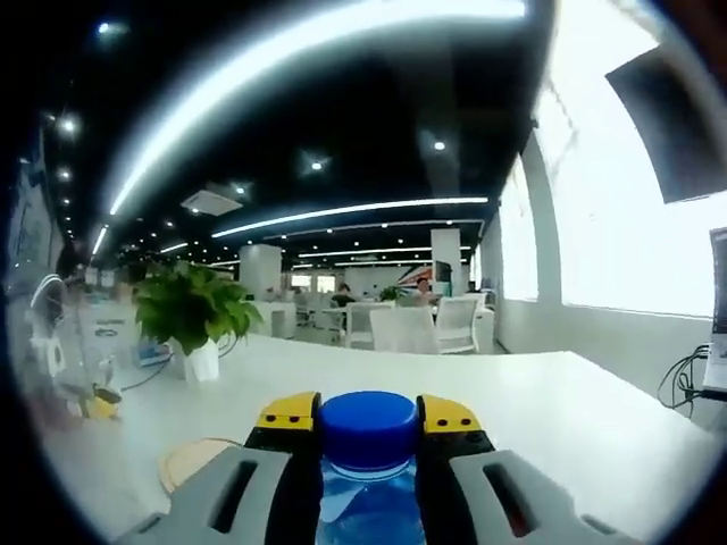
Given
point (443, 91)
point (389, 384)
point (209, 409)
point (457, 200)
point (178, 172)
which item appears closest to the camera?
point (209, 409)

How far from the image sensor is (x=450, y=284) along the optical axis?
159.48 inches

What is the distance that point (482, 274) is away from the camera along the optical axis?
16.107 feet

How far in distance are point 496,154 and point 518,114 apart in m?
0.803

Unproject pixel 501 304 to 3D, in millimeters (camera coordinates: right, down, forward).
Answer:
(2176, 413, 3683)

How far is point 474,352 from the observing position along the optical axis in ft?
6.817

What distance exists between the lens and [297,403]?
0.083 m

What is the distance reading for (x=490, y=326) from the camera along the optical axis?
2.485m

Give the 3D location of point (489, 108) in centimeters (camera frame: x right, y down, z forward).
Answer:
(119.5, -178.4, 180.8)

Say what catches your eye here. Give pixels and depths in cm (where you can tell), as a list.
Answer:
- cover [46, 341]
- blue cap [367, 422]: 7.4 cm
- board [191, 460]
- potted plant [189, 321]: 43.1 cm
- Mizone bottle [366, 505]

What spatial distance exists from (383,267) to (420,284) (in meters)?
1.092

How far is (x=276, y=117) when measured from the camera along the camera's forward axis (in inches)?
78.54

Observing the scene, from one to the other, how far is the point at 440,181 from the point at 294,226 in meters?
3.094

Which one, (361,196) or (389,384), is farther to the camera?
(361,196)

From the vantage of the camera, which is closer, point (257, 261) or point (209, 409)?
point (209, 409)

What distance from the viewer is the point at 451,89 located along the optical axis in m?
1.649

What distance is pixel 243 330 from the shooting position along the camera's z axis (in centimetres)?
53.6

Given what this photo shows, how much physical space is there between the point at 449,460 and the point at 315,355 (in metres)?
0.958
